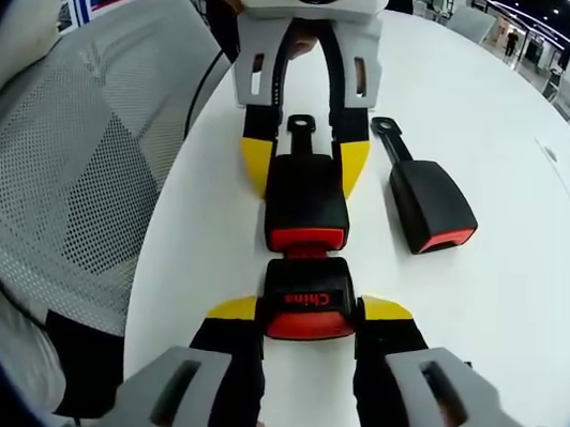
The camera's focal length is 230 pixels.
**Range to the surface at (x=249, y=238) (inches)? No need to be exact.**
6in

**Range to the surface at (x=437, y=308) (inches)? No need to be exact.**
5in

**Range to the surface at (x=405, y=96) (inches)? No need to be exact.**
10in

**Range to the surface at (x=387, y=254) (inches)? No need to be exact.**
6in

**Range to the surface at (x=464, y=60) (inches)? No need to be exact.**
14in

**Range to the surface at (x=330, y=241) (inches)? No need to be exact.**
5in

